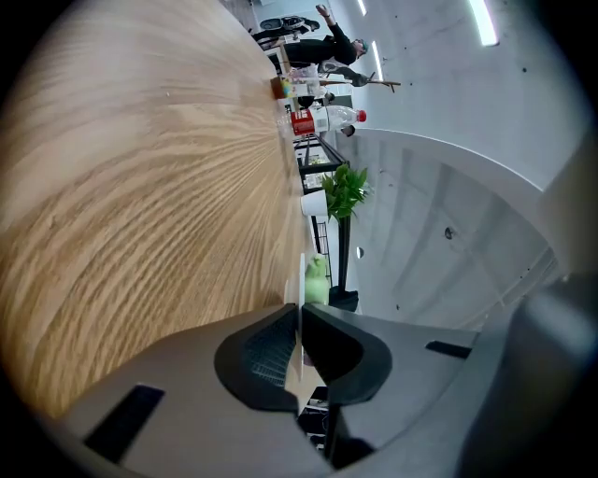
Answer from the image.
Operator: Check whether the spot at [187, 184] lies at a greater depth than the spot at [215, 218].
Robot: no
Operator: Which is the far one, the spot at [249, 213] or the spot at [219, 292]?
Robot: spot at [249, 213]
Operator: please estimate depth for the spot at [269, 264]
Give it in centimeters. Just the number.
Robot: 17.7
Operator: From where this photo was taken, how far away is the spot at [226, 180]? Give it in centimeters. Just the number.
Robot: 10.4
Operator: The spot at [322, 118] is how far from the camera? Give it in centimeters. Just the number.
Robot: 26.6
Operator: Can you estimate how far the spot at [249, 213] is from the spot at [187, 184]? Give it in centimeters. Just the number.
Robot: 7.4
Operator: I'm wondering how far the spot at [322, 118] is from the spot at [219, 292]. Give it in centimeters. Just the number.
Robot: 38.0
